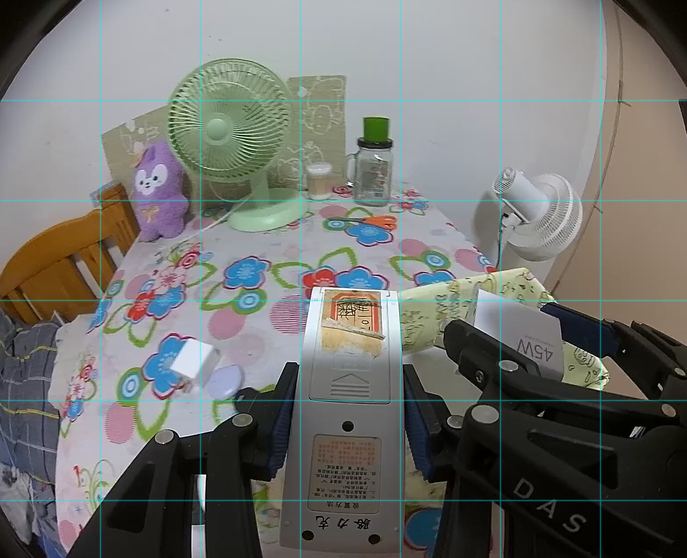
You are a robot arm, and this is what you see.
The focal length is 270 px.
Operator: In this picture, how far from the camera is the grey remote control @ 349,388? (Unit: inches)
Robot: approximately 3.8 inches
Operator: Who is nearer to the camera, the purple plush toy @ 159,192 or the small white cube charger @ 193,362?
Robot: the small white cube charger
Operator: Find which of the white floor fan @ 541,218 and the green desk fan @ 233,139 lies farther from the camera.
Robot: the white floor fan
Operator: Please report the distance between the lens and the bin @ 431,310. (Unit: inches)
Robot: approximately 8.9 inches
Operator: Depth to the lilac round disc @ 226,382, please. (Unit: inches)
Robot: approximately 9.8 inches
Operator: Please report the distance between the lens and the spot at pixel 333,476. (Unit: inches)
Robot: approximately 2.9 inches
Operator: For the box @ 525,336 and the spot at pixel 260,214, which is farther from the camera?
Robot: the spot at pixel 260,214
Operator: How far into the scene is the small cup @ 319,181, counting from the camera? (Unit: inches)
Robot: approximately 21.8 inches
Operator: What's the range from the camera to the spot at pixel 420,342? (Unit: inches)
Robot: approximately 9.9 inches
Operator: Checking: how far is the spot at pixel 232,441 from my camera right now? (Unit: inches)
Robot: approximately 2.4 inches
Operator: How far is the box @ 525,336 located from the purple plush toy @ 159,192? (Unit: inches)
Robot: approximately 24.1 inches
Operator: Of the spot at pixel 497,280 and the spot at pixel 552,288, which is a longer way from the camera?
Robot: the spot at pixel 552,288
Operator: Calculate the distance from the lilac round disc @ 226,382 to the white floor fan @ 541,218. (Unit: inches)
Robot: approximately 31.4 inches
